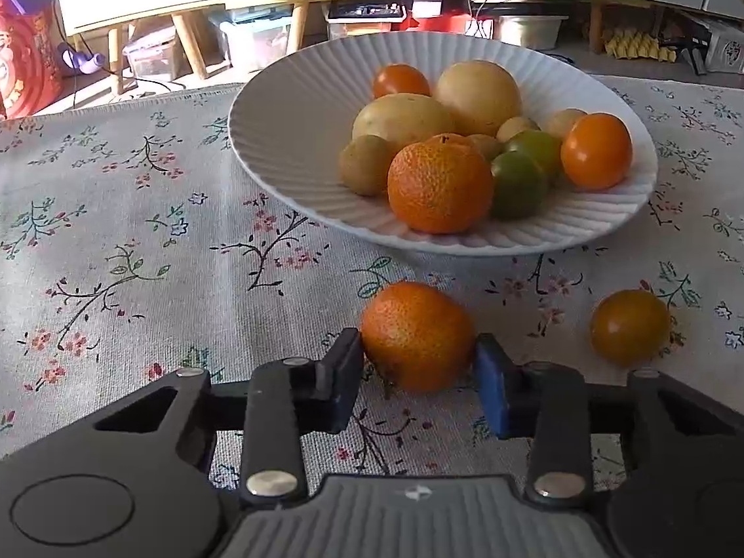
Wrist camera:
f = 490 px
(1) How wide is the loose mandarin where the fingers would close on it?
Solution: 4 centimeters
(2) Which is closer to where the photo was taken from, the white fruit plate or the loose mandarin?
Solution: The loose mandarin
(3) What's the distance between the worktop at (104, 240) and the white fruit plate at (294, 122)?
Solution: 11 centimeters
